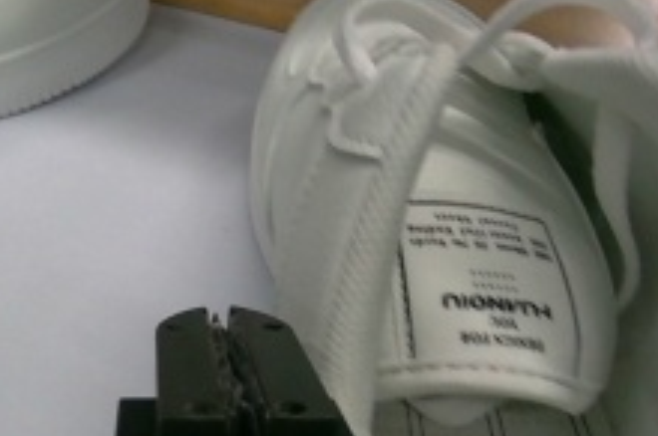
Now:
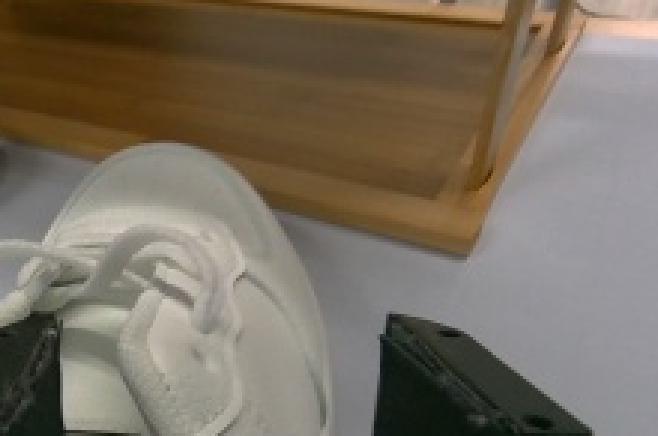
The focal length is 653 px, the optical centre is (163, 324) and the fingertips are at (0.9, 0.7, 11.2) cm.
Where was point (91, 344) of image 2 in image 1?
[445, 137]
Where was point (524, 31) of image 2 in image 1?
out of view
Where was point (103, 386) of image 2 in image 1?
[461, 169]
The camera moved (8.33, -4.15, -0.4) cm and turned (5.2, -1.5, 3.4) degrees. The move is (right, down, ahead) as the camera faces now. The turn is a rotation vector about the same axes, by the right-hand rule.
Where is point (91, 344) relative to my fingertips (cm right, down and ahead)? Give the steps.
Same point in image 1: (445, 137)
Lens distortion: small
With the camera's turn undone = (445, 137) rotated by (-5.2, 1.5, -3.4) degrees = (449, 181)
Parallax in x = 449 - 91 = 358 px
Pixels from centre = 449 - 163 = 286 px
Depth = (focal length × move right - pixels from centre × move ahead) / parallax = (653 × 8.33 - 286 × (-0.4)) / 358 = (5439.49 - (-114.4)) / 358 = 5553.89 / 358 = 15.5 cm
Right of the camera = (x - centre x) × depth / focal length = (91 - 163) × 15.5 / 653 = -1.7 cm
Down from the camera = (y - centre y) × depth / focal length = (344 - 324) × 15.5 / 653 = 0.5 cm
From the fingertips = (right, down, depth) - fingertips = (-1.7, 0.5, 15.5) - (0.9, 0.7, 11.2) = (-2.6, -0.2, 4.3) cm
Between the fingers? no
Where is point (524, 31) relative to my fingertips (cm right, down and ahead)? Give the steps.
Same point in image 1: out of view, so can't triangulate
Estimated depth ≈ 24.3 cm
Right of the camera ≈ 13.6 cm
Down from the camera ≈ -11.1 cm
From the fingertips = (right, down, depth) - fingertips = (13.6, -11.1, 24.3) - (0.9, 0.7, 11.2) = (12.7, -11.8, 13.1) cm
Between the fingers? no
